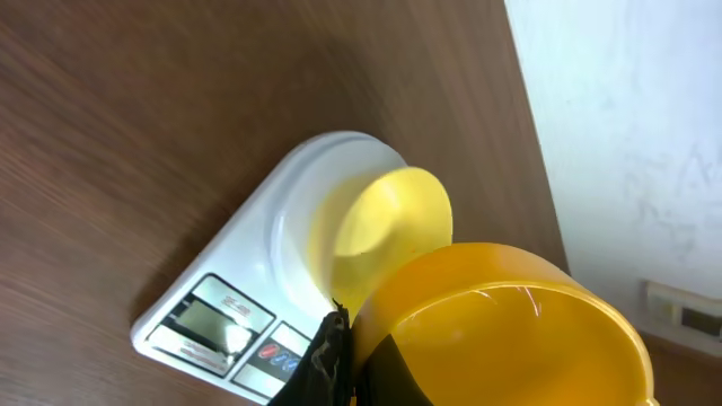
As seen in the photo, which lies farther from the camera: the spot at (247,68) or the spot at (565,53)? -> the spot at (565,53)
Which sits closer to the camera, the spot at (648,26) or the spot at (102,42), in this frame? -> the spot at (102,42)
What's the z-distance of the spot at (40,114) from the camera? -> 7.0 inches
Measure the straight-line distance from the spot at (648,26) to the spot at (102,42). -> 18.3 inches
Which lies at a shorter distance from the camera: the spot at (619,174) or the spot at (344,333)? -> the spot at (344,333)
